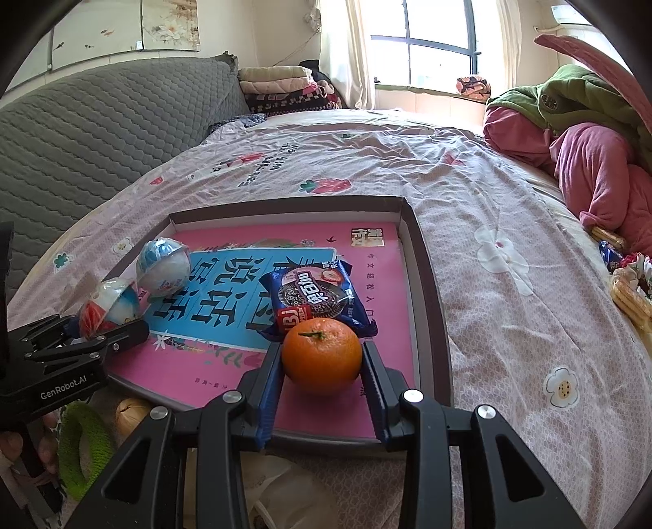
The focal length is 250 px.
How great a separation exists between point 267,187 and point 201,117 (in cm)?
107.3

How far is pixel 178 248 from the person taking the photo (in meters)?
0.182

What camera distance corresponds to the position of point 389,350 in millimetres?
141

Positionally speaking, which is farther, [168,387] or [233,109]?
[233,109]

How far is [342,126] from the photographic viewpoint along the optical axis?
2.100 ft

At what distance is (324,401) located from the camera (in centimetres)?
12.3

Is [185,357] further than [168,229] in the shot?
No

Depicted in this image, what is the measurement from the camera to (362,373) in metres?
0.103

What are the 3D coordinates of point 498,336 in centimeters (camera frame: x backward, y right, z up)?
(-14.1, 12.2, -3.6)

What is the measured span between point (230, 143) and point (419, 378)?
789 millimetres

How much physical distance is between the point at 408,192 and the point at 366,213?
0.368ft

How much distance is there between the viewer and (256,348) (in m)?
0.154

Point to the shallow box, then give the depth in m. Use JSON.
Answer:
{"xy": [432, 309], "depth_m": 0.135}

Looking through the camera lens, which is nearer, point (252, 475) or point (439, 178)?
point (252, 475)

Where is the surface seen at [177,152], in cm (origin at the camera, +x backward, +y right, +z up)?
(-85.4, -64.6, 58.4)

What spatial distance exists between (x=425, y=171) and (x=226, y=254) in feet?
1.111

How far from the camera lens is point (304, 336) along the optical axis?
0.342ft

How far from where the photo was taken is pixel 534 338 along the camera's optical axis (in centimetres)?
13.5

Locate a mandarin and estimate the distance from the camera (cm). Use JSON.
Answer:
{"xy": [322, 356], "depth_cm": 9.8}
